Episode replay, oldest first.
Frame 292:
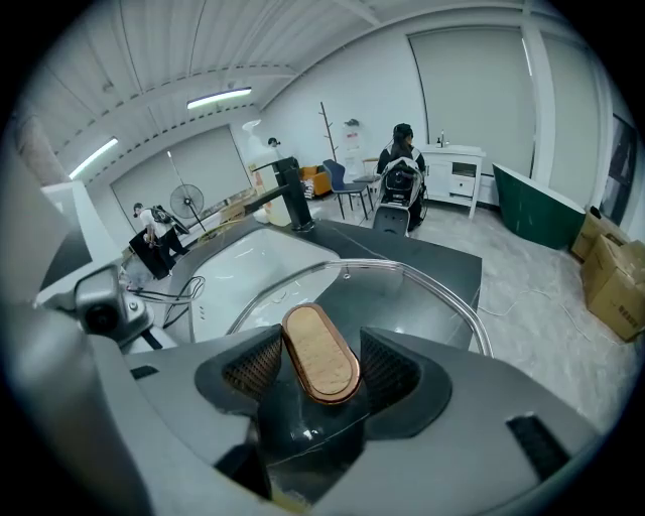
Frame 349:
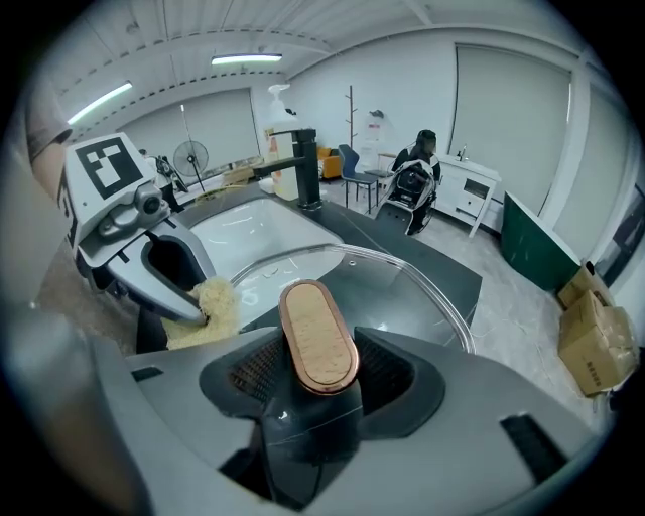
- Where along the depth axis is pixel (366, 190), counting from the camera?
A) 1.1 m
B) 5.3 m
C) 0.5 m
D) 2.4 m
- D) 2.4 m
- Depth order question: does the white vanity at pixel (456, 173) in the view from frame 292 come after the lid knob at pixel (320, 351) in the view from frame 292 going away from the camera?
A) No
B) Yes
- B) Yes
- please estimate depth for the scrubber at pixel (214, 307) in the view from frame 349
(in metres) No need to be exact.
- 0.1 m
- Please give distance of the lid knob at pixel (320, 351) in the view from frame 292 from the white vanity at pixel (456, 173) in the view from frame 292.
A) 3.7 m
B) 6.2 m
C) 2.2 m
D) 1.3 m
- C) 2.2 m
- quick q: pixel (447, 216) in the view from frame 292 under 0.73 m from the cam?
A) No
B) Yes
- A) No
